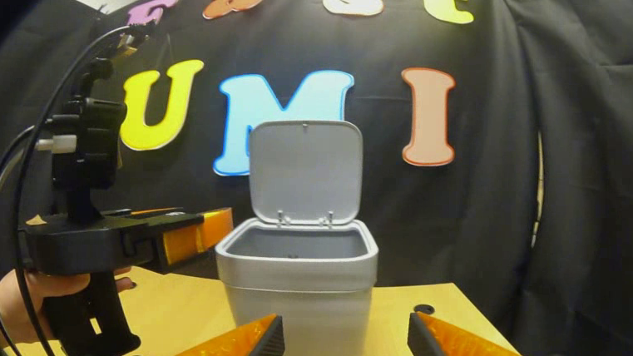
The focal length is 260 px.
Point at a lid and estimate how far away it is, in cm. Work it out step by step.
Position in the image: (304, 150)
Endpoints: (249, 172), (361, 172)
Size in pixels = 361 - 249 = 112 px
Physical size ~ 18.9 cm
Depth = focal length * physical size / size in pixels = 260 * 18.9 / 112 = 43.9 cm
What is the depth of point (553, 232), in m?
0.562
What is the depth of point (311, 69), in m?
0.592
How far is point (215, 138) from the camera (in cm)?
60.9
